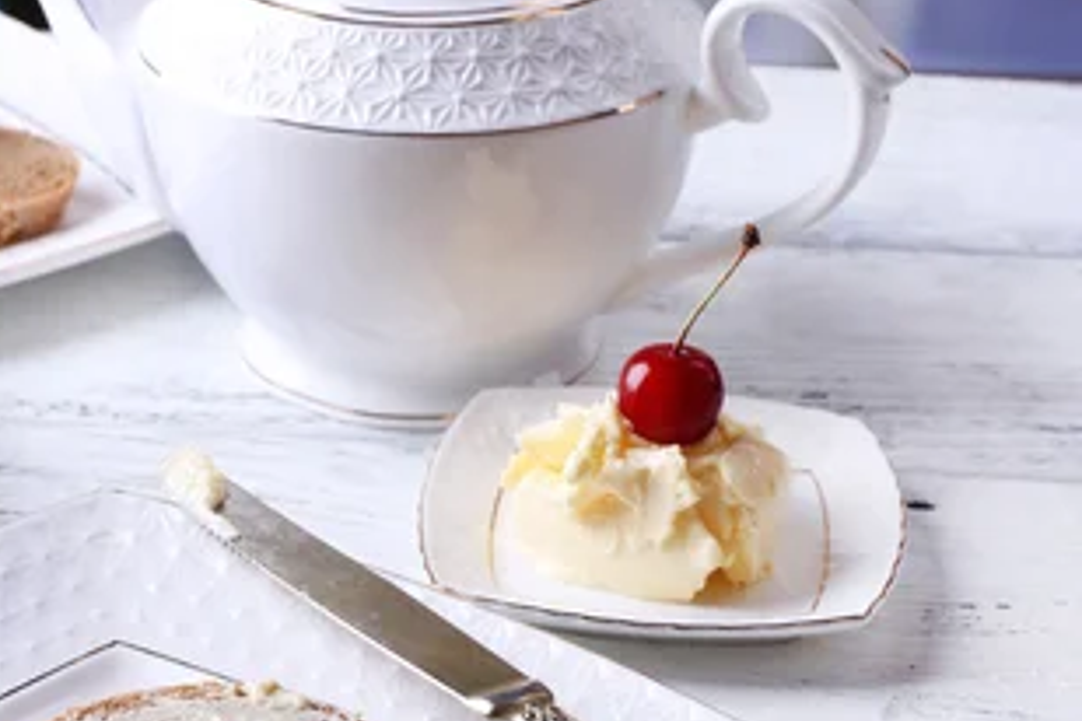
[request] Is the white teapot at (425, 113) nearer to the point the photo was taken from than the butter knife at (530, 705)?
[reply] no
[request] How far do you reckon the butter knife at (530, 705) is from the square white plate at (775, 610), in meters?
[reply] 0.105
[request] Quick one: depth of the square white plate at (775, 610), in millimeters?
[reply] 896
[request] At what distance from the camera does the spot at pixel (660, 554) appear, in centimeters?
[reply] 89.4
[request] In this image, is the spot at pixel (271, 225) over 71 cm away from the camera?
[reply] yes
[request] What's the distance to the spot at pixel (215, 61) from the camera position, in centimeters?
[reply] 96.4
